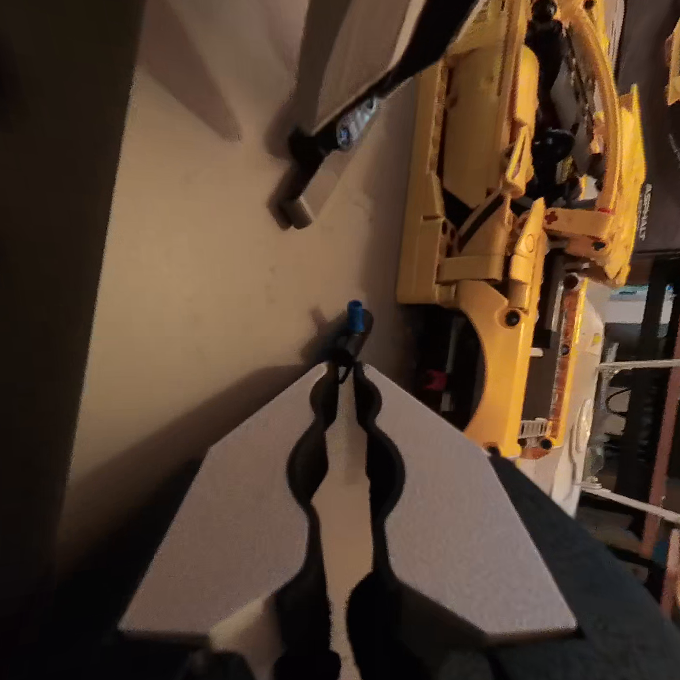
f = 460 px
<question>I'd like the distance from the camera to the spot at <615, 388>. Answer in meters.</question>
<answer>2.286 meters</answer>
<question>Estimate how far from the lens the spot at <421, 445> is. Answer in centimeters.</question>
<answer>9.6 centimeters</answer>
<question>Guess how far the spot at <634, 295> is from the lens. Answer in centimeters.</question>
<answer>272.5 centimeters</answer>
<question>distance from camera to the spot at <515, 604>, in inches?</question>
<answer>2.4 inches</answer>
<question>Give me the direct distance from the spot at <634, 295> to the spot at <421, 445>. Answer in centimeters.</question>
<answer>313.5 centimeters</answer>
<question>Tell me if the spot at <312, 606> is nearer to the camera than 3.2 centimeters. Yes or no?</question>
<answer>no</answer>
